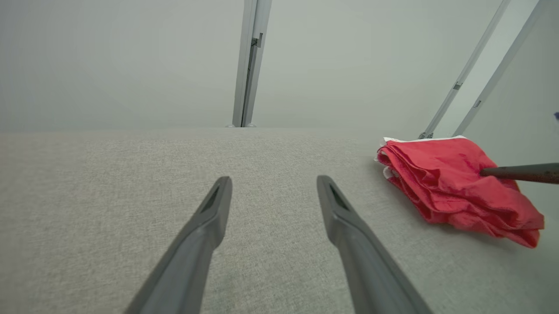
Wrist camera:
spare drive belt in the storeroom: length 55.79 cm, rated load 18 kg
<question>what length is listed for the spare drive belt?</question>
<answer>The spare drive belt is listed as 55.79 cm long.</answer>
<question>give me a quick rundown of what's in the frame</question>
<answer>Two dark gripper fingers point over a speckled grey-beige surface, with a crumpled red cloth touched by a dark rod-like thing on the right, and pale panels with metal posts behind.</answer>
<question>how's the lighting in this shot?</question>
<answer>Soft, even, slightly dim</answer>
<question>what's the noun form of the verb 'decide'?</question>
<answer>Decision</answer>
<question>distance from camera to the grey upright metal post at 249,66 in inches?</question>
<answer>23.8 inches</answer>
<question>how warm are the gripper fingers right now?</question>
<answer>I can't tell their temperature from a photo.</answer>
